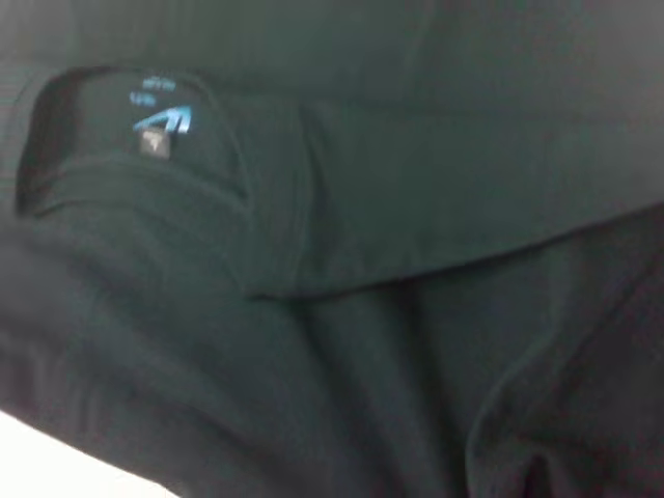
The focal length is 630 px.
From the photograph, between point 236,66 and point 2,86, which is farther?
point 2,86

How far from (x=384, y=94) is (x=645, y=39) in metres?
0.103

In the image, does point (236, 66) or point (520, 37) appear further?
point (236, 66)

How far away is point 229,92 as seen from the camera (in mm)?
318

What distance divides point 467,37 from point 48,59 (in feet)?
0.841

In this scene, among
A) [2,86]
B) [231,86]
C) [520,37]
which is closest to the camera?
[520,37]

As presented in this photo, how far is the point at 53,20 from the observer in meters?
0.392

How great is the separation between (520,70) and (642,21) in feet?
0.152

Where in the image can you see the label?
(161, 119)

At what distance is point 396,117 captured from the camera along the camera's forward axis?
276 millimetres

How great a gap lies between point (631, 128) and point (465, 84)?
6.6cm

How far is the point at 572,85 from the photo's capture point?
0.794 feet

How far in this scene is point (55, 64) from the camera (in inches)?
14.77

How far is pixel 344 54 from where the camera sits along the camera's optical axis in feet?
0.956

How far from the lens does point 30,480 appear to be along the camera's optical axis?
289 mm

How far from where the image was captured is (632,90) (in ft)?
0.762

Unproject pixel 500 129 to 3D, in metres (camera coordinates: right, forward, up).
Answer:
(0.066, 0.259, 0.050)

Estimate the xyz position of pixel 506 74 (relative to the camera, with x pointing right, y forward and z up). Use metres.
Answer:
(0.068, 0.255, 0.071)
